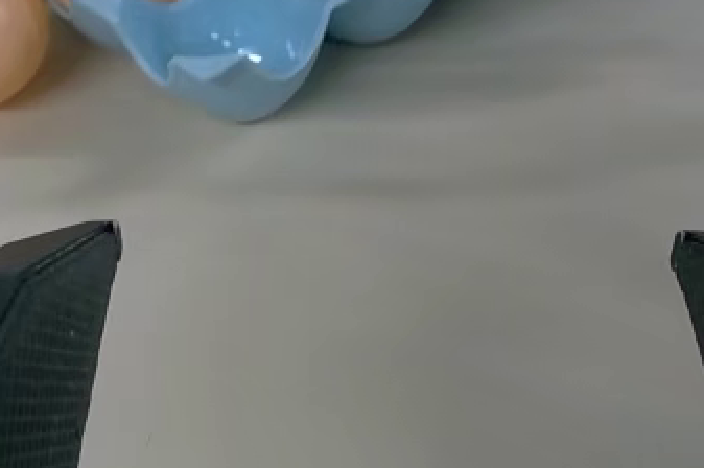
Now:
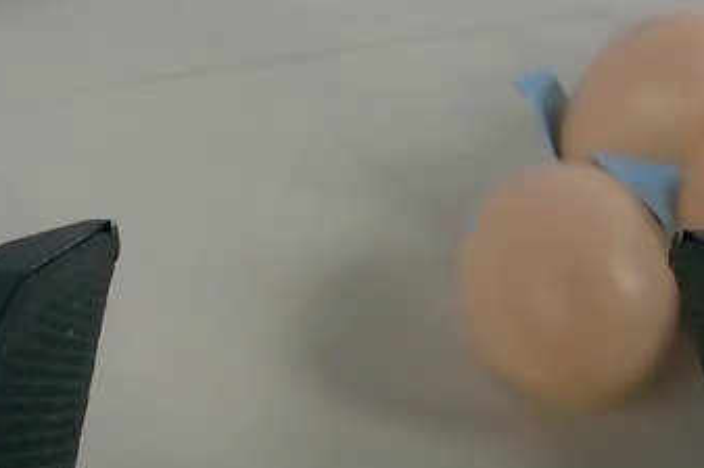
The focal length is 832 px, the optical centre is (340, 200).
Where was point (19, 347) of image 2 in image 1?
on the gripper
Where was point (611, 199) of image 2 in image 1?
out of view
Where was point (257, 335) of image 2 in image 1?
out of view
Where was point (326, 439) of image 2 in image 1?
out of view
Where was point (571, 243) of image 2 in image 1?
out of view
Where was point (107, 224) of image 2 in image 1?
on the gripper
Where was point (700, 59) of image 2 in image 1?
out of view
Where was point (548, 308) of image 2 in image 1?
out of view
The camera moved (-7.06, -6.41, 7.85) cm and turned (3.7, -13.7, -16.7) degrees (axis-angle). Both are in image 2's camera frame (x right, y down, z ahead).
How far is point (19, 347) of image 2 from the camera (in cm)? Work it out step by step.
In image 1: it moves with the camera, so can't triangulate
Depth by eye ≈ 7.2 cm
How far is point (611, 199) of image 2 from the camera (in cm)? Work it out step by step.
In image 1: out of view, so can't triangulate
Depth by eye ≈ 15.3 cm
